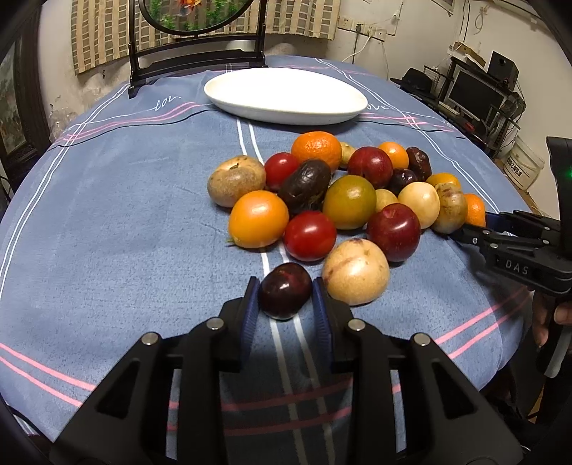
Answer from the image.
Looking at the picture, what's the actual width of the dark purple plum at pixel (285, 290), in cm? 3 cm
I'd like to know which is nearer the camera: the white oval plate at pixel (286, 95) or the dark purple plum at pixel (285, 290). the dark purple plum
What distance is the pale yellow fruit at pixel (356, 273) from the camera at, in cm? 11 cm
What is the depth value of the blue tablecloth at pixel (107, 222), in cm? 14 cm
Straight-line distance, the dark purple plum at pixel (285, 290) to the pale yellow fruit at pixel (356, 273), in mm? 38 mm
